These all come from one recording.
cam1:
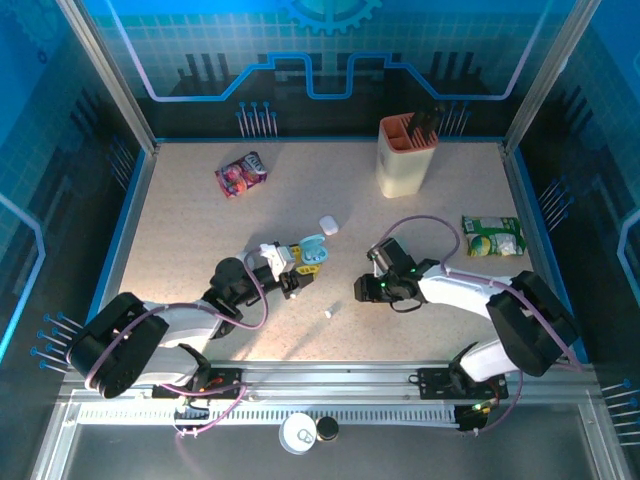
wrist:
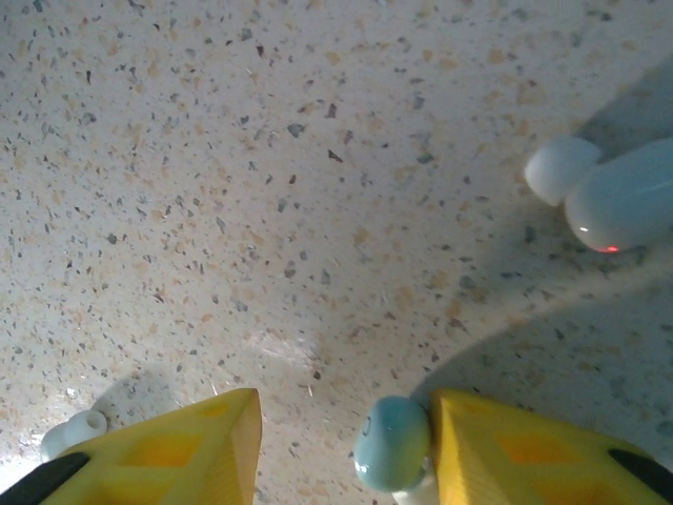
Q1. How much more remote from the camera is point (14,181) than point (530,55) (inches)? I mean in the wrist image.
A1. Around 2.5 in

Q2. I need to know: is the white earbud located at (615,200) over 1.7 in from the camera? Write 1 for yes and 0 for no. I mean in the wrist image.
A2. 1

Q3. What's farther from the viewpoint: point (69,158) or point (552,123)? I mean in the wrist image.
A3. Point (69,158)

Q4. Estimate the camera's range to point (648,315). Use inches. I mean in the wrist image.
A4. Around 3.0 in

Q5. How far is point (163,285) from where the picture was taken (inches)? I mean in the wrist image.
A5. Around 4.8 in

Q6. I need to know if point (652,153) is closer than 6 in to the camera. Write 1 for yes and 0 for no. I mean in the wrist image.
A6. 1

